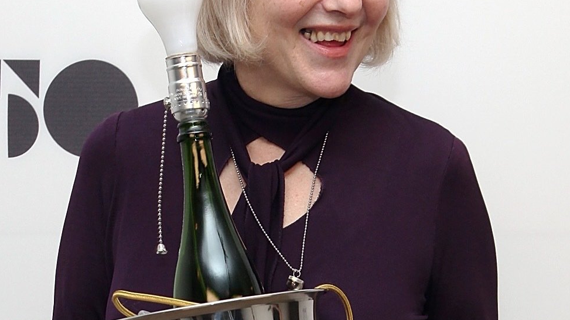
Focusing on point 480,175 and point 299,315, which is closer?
point 299,315

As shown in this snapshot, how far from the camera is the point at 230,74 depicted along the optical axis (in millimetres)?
1021

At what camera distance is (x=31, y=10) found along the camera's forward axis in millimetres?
1466

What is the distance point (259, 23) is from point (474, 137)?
2.11 ft

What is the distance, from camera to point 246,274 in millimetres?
796

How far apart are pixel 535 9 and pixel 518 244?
1.28 feet

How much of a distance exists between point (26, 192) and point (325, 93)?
0.77 m

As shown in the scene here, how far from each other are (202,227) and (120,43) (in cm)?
74

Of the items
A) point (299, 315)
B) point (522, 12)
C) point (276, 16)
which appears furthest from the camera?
point (522, 12)

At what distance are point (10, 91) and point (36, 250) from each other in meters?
0.27

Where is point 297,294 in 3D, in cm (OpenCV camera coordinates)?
(1, 11, 72)

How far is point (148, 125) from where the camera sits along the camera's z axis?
992mm

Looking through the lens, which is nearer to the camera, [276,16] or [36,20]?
[276,16]

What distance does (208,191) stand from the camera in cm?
79

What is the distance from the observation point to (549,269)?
1469mm

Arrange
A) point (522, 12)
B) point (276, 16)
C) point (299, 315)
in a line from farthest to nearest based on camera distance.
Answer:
point (522, 12)
point (276, 16)
point (299, 315)

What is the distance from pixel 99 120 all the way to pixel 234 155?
0.59 meters

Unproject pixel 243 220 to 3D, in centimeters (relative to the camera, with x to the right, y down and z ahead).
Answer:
(-4, 6, 93)

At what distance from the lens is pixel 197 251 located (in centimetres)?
80

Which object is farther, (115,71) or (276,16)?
(115,71)

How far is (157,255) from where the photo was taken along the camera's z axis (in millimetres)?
928

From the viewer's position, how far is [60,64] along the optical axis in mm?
1475

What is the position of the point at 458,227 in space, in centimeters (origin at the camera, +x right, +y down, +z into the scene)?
(19, 7, 97)
